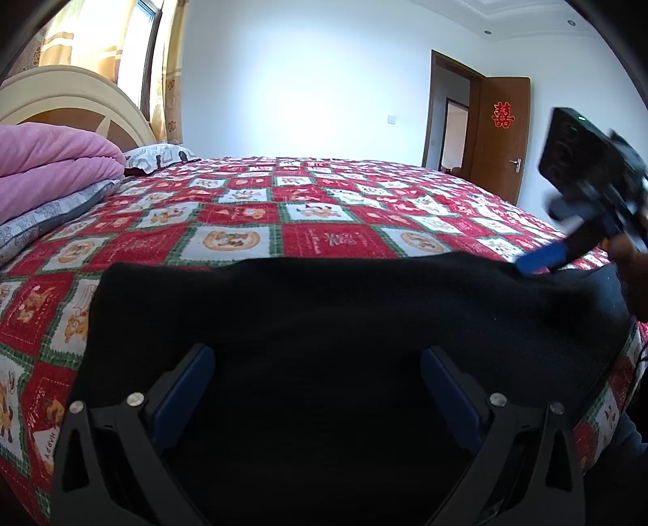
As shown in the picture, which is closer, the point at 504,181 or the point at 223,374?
the point at 223,374

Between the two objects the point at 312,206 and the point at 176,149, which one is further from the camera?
the point at 176,149

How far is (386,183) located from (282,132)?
1.716 metres

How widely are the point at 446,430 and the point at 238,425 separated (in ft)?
0.271

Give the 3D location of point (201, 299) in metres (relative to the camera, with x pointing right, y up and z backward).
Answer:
(-0.057, -0.011, -0.113)

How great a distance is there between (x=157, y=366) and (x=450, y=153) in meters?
4.983

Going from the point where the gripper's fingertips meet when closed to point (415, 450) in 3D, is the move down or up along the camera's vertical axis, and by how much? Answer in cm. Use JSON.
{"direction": "down", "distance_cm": 3.3}

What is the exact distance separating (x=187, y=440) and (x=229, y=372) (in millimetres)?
35

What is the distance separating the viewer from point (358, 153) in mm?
2195

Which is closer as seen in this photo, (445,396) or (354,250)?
(445,396)

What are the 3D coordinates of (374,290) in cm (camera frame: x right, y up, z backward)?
(3.1, -0.8, -13.1)

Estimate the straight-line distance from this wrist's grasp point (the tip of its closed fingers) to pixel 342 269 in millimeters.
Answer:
42

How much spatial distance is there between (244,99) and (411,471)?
2418 mm

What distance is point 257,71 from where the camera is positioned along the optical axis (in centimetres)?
159.2

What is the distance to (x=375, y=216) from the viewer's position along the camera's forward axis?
32.1 centimetres

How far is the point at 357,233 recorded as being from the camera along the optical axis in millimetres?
250

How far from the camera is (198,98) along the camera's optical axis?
62.92 inches

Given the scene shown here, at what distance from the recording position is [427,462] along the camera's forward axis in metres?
0.069

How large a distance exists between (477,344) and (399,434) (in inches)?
2.73

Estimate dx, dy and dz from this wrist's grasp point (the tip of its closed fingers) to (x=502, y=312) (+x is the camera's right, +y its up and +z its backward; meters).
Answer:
(0.126, 0.011, -0.001)

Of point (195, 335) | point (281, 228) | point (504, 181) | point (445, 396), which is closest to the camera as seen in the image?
point (445, 396)

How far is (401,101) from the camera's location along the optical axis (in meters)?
1.954

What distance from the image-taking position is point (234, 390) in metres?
0.088

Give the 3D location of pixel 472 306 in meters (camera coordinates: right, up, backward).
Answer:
(0.099, -0.019, -0.134)

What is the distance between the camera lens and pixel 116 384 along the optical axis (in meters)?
0.076

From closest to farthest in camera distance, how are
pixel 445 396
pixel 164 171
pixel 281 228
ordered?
pixel 445 396 → pixel 281 228 → pixel 164 171

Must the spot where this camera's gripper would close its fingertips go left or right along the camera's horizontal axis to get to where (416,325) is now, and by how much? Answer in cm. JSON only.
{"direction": "right", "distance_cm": 5.0}
